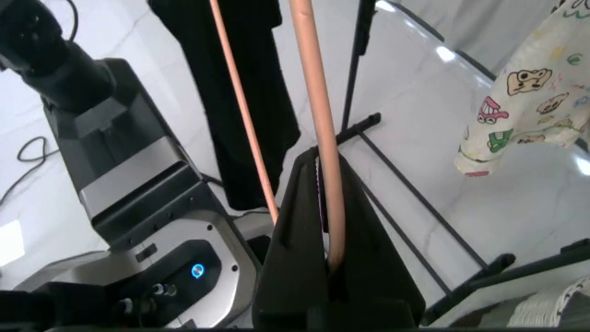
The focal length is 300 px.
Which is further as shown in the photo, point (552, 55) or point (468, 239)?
point (468, 239)

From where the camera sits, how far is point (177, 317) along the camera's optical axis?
13.33 inches

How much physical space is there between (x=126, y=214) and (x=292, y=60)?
1.305 meters

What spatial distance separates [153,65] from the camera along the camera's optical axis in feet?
4.981

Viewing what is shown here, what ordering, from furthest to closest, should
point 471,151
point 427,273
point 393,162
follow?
point 393,162, point 427,273, point 471,151

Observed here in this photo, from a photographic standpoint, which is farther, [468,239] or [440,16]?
[440,16]

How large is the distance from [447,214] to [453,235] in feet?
0.272

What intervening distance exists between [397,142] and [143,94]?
1072mm

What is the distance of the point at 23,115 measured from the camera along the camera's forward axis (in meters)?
1.383

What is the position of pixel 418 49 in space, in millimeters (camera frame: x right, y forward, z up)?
(647, 1542, 606)

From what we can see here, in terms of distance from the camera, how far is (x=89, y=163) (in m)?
0.414

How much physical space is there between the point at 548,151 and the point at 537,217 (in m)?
0.317

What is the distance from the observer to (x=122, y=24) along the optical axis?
1.655 m

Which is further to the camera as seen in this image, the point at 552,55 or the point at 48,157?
the point at 48,157

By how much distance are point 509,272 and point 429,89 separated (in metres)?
0.916

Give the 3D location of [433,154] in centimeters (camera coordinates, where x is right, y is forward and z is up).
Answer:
(59.1, 125.4, 4.8)

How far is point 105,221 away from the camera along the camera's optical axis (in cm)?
38.1

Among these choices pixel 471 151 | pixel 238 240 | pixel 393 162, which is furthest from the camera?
pixel 393 162

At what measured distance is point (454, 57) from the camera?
1.494m

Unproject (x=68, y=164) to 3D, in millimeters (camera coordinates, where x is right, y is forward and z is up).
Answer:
(-320, 418, 2)

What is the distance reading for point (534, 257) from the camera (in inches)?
40.87

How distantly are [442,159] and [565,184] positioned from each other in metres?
0.472

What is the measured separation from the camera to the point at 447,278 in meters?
1.019
